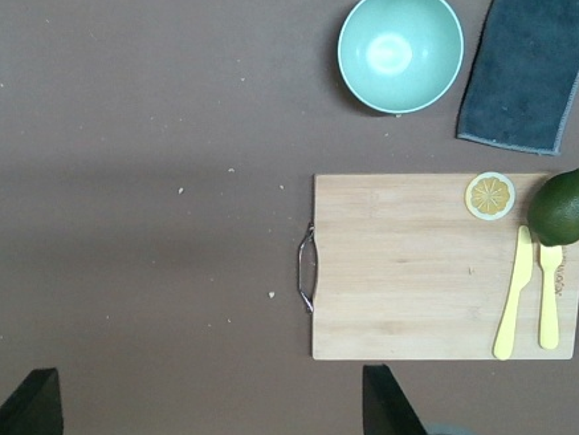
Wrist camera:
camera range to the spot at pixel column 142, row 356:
661 mm
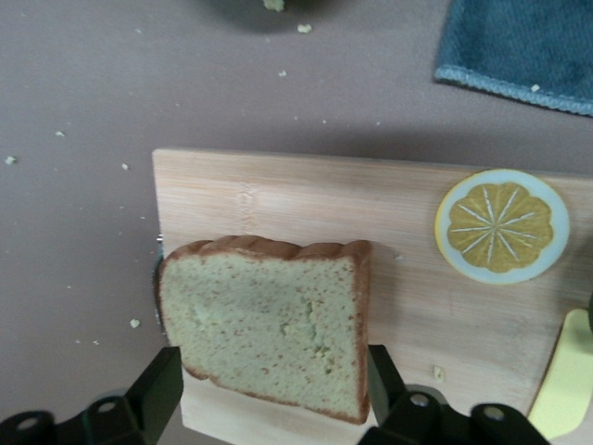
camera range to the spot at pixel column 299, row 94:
203 mm
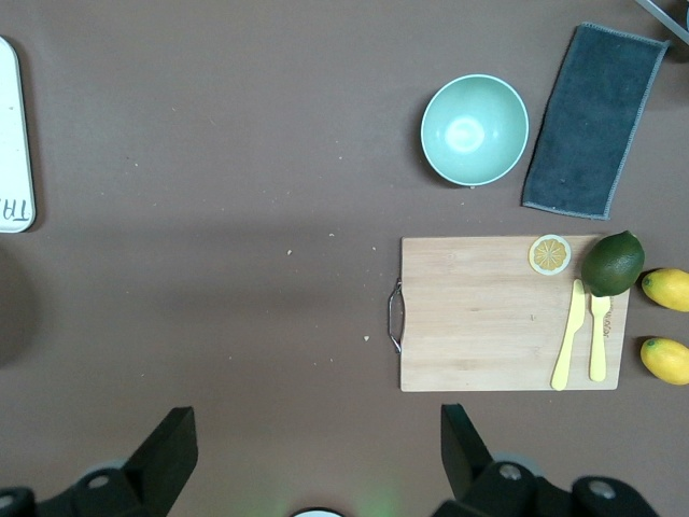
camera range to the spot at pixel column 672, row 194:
574 mm
